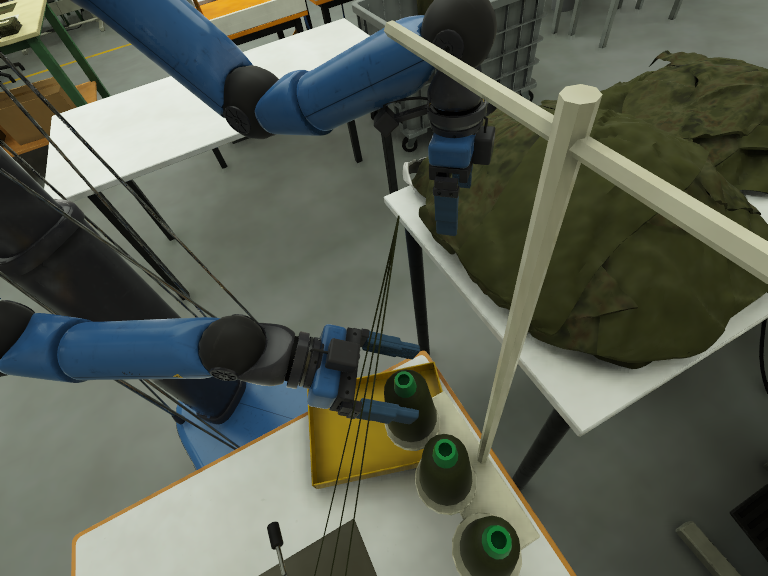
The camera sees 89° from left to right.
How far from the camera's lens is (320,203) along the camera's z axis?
2359mm

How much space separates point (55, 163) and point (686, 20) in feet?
14.392

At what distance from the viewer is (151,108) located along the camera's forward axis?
170.3 centimetres

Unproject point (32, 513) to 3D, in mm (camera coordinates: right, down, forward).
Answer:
(-1322, 848, 1476)

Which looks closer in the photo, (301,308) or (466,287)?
(466,287)

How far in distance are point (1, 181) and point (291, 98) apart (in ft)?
1.715

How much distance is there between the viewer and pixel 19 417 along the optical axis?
1.733 m

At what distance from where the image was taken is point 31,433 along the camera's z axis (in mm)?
1678

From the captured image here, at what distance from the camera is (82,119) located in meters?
1.724

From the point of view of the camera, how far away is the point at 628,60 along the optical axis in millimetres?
2902

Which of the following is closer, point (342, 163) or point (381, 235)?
point (381, 235)

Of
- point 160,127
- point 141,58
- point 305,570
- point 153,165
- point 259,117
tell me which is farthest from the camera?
point 141,58

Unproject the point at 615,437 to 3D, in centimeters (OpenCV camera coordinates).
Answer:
(81.4, 52.5, 137.9)

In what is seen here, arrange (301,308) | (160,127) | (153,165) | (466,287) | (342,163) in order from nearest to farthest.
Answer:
(466,287)
(153,165)
(160,127)
(301,308)
(342,163)

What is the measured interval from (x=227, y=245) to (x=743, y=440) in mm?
2417

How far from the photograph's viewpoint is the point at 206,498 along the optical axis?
27.90 inches

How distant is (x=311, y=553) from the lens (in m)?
0.636

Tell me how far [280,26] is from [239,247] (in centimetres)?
132.6

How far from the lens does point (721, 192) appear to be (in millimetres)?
677

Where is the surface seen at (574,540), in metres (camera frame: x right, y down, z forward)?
(0.591, 0.784, 1.218)

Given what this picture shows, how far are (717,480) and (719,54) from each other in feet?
9.990

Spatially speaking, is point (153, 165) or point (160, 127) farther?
point (160, 127)

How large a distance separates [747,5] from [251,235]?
4.311 meters
